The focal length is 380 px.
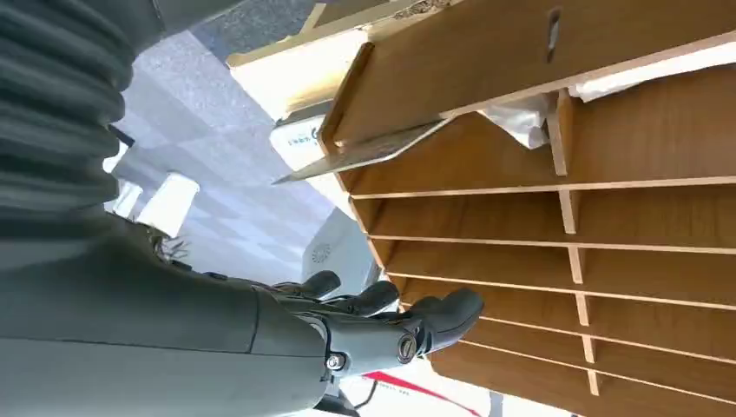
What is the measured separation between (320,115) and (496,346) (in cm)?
17.5

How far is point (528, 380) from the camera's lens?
0.221 m

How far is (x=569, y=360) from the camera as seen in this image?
185mm

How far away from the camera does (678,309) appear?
6.04 inches

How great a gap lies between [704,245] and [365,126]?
13.0 centimetres

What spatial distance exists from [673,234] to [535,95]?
6.6 cm

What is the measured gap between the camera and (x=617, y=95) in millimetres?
136

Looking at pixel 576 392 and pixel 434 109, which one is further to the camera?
pixel 576 392

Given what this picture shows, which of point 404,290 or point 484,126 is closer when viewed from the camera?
point 484,126

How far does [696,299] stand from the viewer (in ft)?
0.434

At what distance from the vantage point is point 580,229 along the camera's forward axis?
144 millimetres

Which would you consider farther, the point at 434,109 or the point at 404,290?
the point at 404,290

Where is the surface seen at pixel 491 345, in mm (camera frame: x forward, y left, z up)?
(209, -69, -75)

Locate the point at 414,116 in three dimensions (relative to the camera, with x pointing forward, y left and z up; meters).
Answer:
(0.150, -0.018, 0.038)

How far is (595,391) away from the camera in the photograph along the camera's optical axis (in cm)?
19.3

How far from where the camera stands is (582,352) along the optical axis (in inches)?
7.24

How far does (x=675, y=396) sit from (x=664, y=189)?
114 mm
